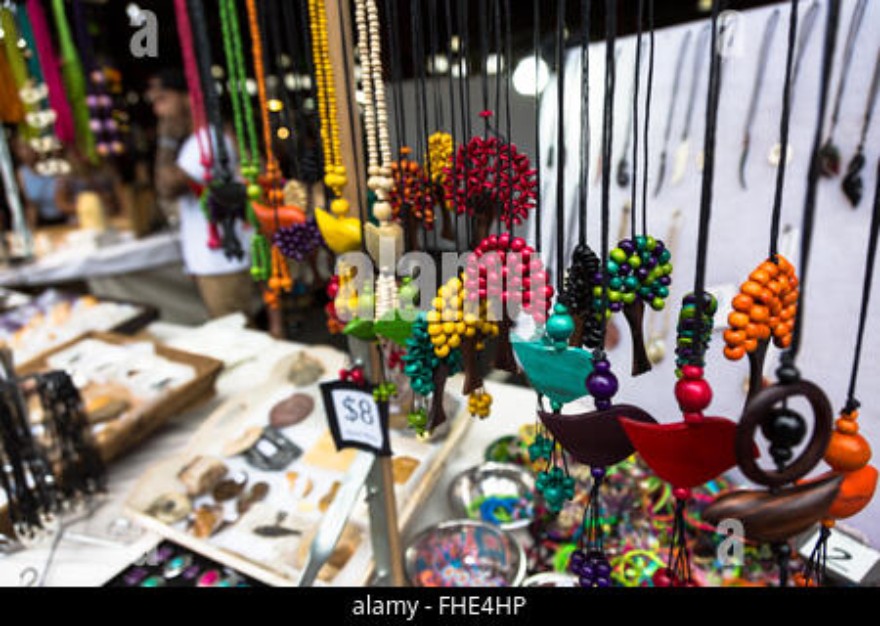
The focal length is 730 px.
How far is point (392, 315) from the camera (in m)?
1.107
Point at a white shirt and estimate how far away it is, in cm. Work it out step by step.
Pixel: (198, 222)
Endpoints: (190, 135), (216, 274)
Size in the image = sqrt((216 - 190)**2 + (274 - 135)**2) = 141 px
True size ~ 58.0 cm
Depth = focal length * true size / size in the image = 730 * 58.0 / 141 = 300.3 cm
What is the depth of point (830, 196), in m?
1.454
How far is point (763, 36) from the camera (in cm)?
155.6
